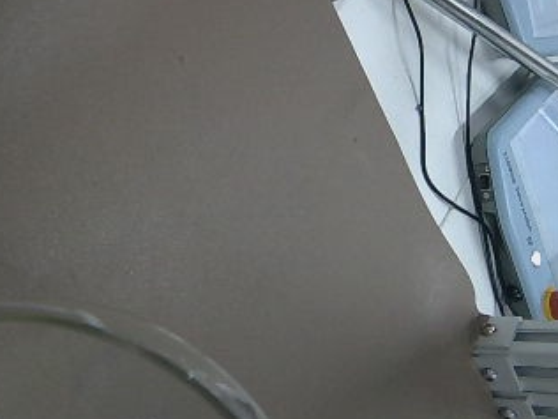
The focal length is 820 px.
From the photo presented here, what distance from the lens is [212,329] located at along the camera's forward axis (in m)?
0.336

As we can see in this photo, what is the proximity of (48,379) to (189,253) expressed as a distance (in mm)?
91

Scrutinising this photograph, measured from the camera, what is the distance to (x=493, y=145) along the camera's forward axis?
71.1 centimetres

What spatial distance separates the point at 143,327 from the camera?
0.985 ft

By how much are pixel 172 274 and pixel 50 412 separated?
0.086m

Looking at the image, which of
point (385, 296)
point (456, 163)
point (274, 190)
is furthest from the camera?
point (456, 163)

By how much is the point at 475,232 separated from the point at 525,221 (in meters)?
0.048

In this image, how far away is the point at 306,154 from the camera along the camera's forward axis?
0.389 metres

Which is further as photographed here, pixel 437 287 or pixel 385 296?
pixel 437 287

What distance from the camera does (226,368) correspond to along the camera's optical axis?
0.339 metres

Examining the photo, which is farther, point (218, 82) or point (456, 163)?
point (456, 163)

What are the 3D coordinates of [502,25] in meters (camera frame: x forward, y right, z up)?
(0.763, 0.209, 0.172)

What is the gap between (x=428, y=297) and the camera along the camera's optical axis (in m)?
0.458

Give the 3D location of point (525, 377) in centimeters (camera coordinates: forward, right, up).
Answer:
(47.5, 13.9, -9.4)

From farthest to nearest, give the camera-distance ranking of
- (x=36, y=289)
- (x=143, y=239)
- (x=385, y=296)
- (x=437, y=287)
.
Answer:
(x=437, y=287), (x=385, y=296), (x=143, y=239), (x=36, y=289)

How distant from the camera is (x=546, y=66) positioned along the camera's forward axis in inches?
29.95

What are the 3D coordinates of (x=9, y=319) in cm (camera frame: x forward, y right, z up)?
(25.7, -8.4, -3.4)

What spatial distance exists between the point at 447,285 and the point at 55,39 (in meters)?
0.276

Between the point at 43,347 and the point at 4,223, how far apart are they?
0.139 feet

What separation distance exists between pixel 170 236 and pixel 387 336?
154mm

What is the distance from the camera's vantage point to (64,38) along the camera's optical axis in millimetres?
290

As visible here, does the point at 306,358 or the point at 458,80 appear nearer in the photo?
the point at 306,358

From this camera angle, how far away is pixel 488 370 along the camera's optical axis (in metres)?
0.481
